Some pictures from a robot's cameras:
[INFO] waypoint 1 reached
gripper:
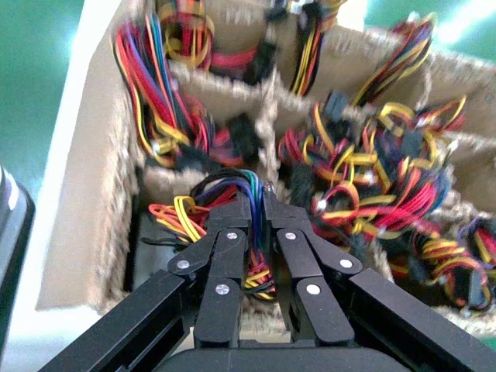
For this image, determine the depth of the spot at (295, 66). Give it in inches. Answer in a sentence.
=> The depth is 13.1 inches.
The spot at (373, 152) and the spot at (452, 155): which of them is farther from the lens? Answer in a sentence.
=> The spot at (452, 155), it's more distant.
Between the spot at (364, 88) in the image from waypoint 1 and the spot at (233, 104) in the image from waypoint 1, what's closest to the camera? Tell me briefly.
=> the spot at (233, 104) in the image from waypoint 1
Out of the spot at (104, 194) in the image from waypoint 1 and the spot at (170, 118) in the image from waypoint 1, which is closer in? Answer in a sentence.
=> The spot at (104, 194) in the image from waypoint 1 is in front.
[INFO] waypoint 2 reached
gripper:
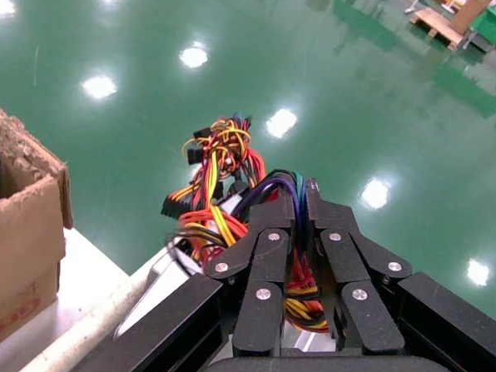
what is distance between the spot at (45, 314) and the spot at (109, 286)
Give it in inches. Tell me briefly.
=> 3.6 inches
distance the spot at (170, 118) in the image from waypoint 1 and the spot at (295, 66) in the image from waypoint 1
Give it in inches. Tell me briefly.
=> Around 6.1 inches.
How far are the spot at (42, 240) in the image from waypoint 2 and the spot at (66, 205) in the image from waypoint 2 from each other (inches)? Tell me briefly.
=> 1.7 inches
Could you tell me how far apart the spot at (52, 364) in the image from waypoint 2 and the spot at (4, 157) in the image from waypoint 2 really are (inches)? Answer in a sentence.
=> It comes to 8.3 inches.
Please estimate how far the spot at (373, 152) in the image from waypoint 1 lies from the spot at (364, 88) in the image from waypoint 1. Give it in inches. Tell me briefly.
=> Somewhere around 5.2 inches.
